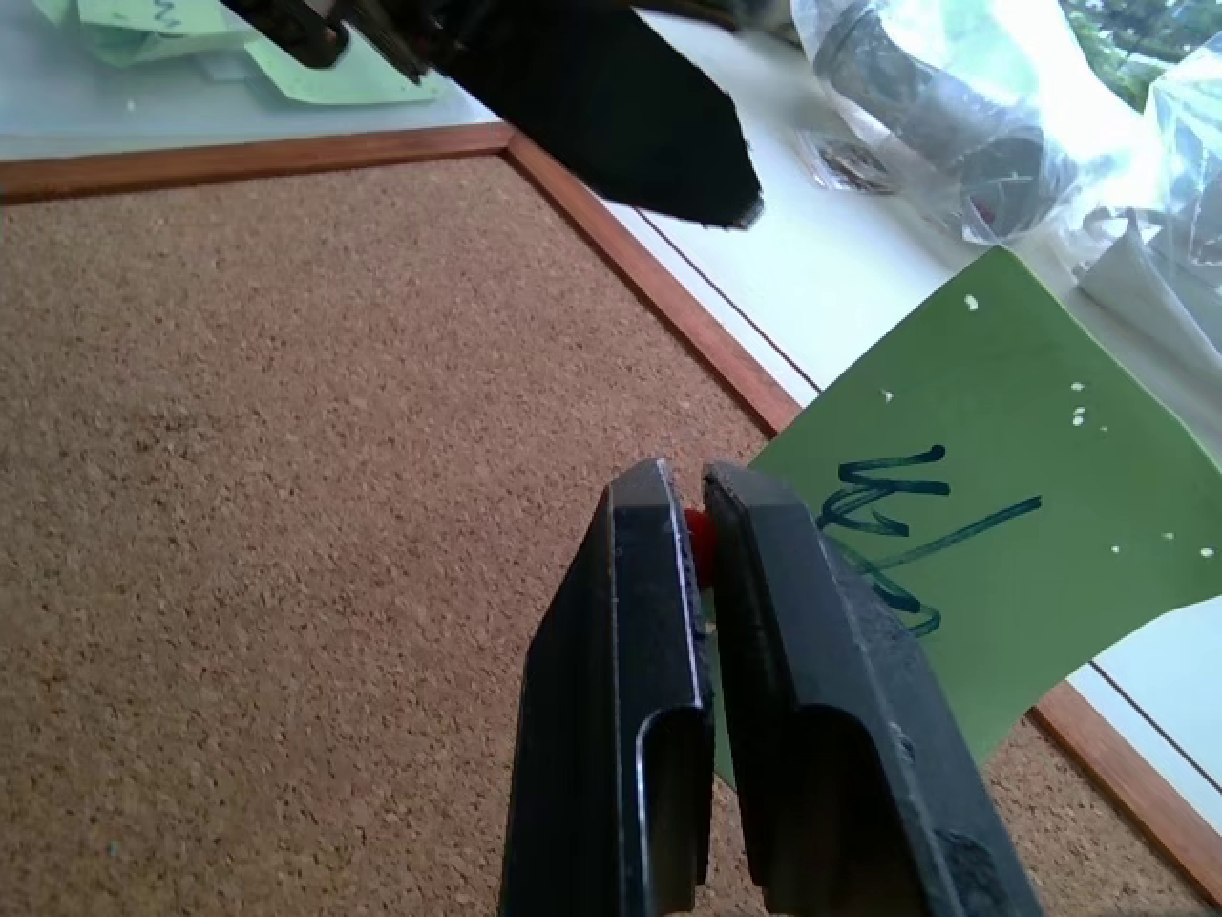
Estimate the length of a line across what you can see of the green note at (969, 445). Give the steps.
Real size: about 5.3 cm
Edges: (886, 336), (1118, 639)
Size in the image = sqrt((1118 - 886)^2 + (639 - 336)^2) = 382 px
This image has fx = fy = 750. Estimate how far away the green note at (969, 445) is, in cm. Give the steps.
Distance from the camera = focal length * real size / size in the image = 750 * 5.3 / 382 = 10.4 cm
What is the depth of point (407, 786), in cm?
14.0
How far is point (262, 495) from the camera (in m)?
0.172
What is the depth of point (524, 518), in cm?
18.8
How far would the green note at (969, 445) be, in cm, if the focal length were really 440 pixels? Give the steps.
Distance from the camera = focal length * real size / size in the image = 440 * 5.3 / 382 = 6.1 cm
